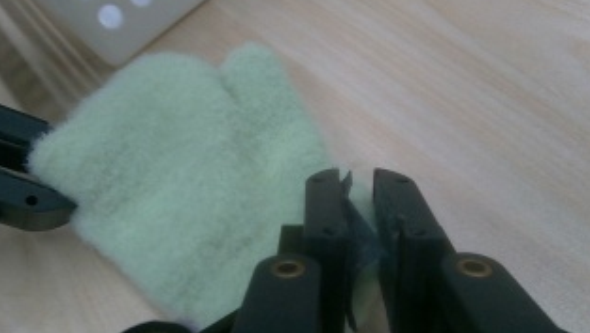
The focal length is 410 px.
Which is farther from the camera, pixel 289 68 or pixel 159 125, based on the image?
pixel 289 68

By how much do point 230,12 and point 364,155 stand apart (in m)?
0.10

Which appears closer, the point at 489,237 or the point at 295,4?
the point at 489,237

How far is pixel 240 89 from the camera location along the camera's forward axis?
120mm

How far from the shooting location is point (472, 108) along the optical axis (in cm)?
13.3

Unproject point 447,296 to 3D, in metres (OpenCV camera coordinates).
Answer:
(0.025, 0.021, 0.065)

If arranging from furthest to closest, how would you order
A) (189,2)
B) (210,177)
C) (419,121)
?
(189,2) → (419,121) → (210,177)

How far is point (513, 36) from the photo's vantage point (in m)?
0.14

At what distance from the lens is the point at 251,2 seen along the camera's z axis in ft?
0.60

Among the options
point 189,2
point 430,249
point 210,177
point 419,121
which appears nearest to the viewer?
point 430,249

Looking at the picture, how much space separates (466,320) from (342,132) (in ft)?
0.30

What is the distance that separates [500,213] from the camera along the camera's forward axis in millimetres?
115

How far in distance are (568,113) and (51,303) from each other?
7.03 inches

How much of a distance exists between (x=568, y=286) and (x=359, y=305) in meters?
0.06

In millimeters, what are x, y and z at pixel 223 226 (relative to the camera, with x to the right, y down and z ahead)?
(-18, 15, 105)

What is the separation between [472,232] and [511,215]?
0.49 inches

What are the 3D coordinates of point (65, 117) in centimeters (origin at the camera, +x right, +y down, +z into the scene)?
(-9.8, -2.1, 18.1)

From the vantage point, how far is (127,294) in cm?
13.4

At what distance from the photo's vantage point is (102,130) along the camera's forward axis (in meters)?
0.11

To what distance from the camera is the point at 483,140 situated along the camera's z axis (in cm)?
12.7

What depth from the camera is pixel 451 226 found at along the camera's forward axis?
0.383ft

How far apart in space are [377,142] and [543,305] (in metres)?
0.07

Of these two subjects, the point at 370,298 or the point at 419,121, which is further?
the point at 419,121
